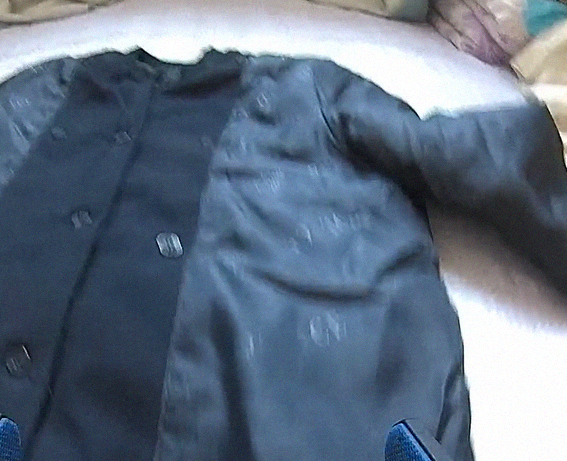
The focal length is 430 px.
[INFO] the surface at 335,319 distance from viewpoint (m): 0.222
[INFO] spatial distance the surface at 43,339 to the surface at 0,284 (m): 0.062
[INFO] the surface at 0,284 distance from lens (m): 0.233
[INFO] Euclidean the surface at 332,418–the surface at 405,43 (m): 0.670
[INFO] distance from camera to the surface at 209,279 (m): 0.240
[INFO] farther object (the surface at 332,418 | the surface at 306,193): surface at 306,193
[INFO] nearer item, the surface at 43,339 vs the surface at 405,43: surface at 43,339
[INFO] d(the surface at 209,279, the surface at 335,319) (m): 0.074
